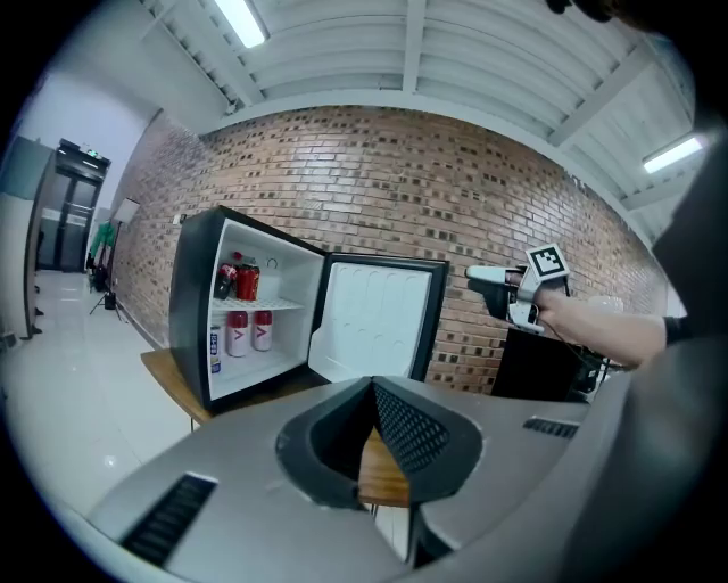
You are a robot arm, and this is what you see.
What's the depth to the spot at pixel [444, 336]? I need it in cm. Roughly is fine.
Approximately 89 centimeters
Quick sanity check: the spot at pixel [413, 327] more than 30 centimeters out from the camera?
Yep
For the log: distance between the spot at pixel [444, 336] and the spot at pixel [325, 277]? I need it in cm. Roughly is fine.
Approximately 71 centimeters
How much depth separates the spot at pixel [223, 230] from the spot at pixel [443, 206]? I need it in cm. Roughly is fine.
Approximately 62 centimeters
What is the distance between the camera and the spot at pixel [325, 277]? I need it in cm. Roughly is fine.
Approximately 62 centimeters
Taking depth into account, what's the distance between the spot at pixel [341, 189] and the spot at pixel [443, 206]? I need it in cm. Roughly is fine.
Approximately 61 centimeters
